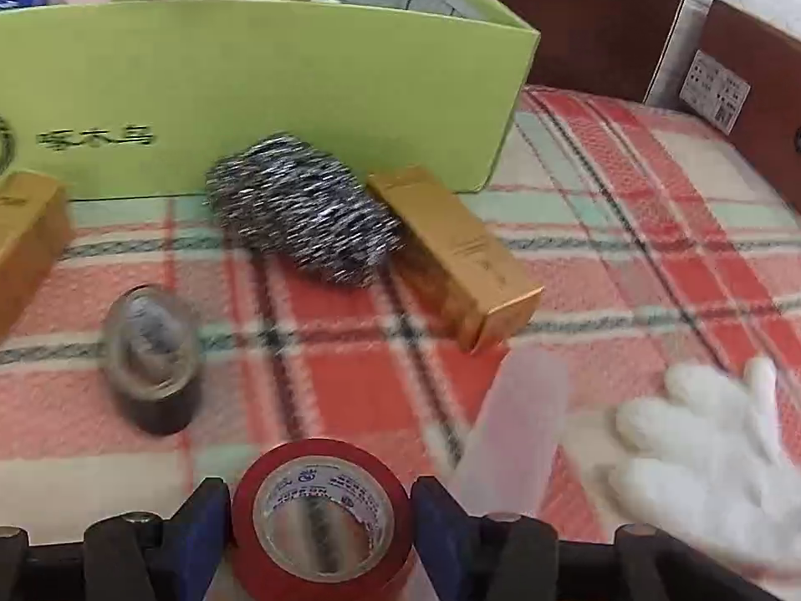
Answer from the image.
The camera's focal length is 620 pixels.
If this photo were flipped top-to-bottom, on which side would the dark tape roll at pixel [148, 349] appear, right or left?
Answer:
left
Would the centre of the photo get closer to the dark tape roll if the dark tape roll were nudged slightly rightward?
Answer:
yes
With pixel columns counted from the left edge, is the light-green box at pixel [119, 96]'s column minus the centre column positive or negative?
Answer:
negative
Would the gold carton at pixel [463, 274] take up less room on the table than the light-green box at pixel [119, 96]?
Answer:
yes
